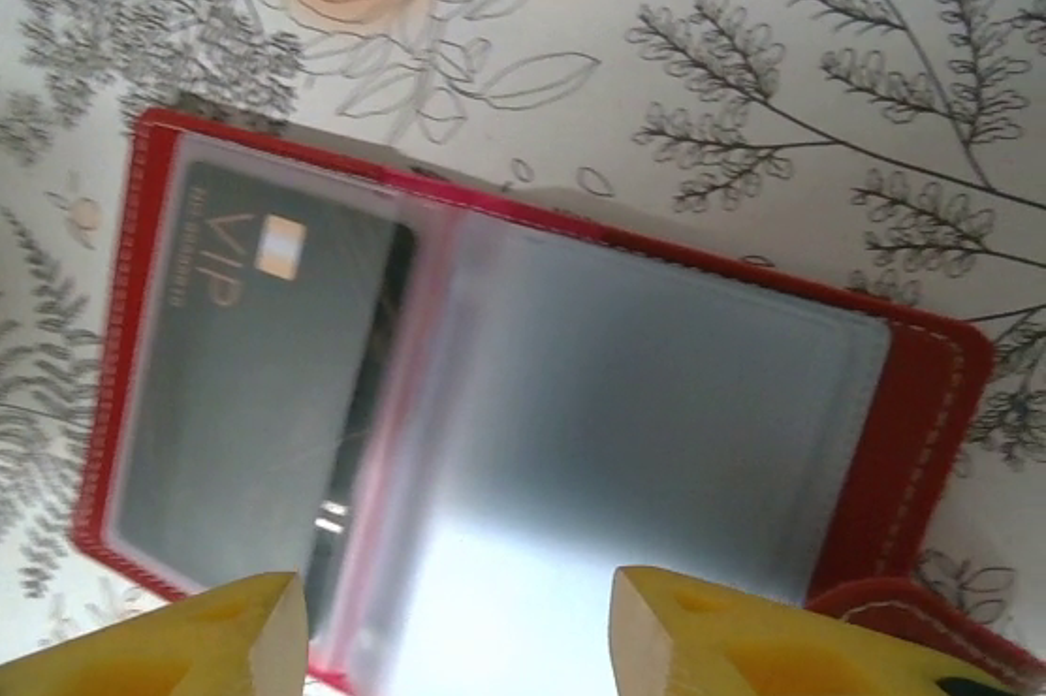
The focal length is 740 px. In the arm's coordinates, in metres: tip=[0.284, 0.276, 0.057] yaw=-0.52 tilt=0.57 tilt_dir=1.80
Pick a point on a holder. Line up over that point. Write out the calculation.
Holder: at (930, 437)
Spot straight below the gripper: (550, 514)
Error right in the picture: about 0.058 m
Error up in the picture: about 0.017 m
Picture right, in the arm's axes = (cos(yaw), sin(yaw)) = (cos(-0.52), sin(-0.52)) = (0.868, -0.497)
Picture up, in the arm's axes = (-sin(yaw), cos(yaw)) = (0.497, 0.868)
Move = error right * picture right + error up * picture up = 0.058 * (0.868, -0.497) + 0.017 * (0.497, 0.868) = (0.059, -0.014) m
Target = tip + move = (0.284, 0.276) + (0.059, -0.014) = (0.343, 0.262) m
Length of the move = sqrt(0.059^2 + (-0.014)^2) = 0.061 m
Lined up before the move (within 0.02 m)? 0.061 >= 0.02, so no
